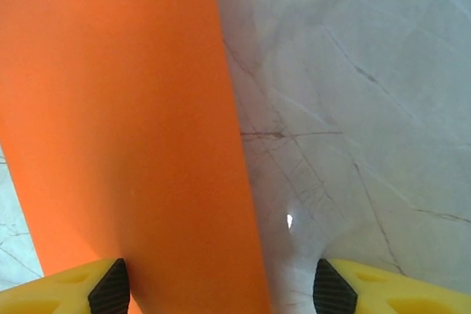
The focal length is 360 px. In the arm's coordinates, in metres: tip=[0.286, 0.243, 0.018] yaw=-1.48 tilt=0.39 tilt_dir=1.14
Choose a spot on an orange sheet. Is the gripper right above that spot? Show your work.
Orange sheet: pixel (89, 19)
Spot straight below the gripper: (229, 263)
Gap right in the picture ≈ -0.037 m
Gap up in the picture ≈ 0.066 m
Picture right, in the arm's axes = (cos(yaw), sin(yaw)) = (cos(-1.48), sin(-1.48)) = (0.091, -0.996)
Picture up, in the arm's axes = (-sin(yaw), cos(yaw)) = (0.996, 0.091)
Move = gap right × picture right + gap up × picture up = -0.037 × (0.091, -0.996) + 0.066 × (0.996, 0.091) = (0.062, 0.043) m
Goal = tip + move = (0.286, 0.243) + (0.062, 0.043) = (0.348, 0.286) m
Distance to move = √(0.062² + 0.043²) = 0.075 m
Lined up (within 0.02 m)? 0.075 ≥ 0.02, so no
